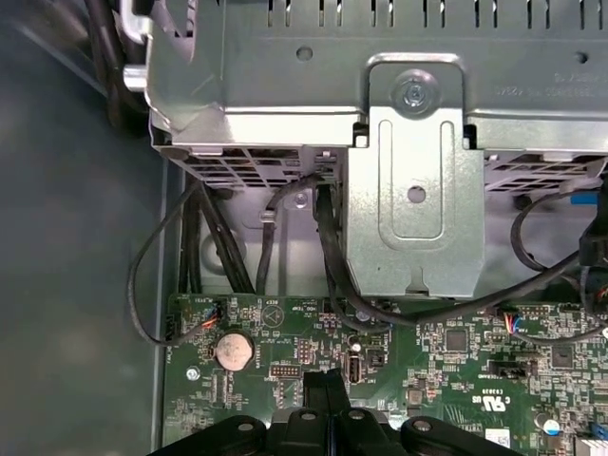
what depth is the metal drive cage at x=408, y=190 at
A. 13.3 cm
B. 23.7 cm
A
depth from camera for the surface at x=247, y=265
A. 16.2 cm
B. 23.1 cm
B
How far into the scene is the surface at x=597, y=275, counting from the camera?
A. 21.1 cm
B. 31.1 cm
A
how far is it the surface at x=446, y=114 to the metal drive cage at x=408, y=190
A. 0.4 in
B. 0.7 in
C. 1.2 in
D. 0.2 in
C
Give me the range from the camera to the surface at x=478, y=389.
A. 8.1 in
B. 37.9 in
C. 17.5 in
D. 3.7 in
A
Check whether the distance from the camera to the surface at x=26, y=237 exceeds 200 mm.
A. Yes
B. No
B
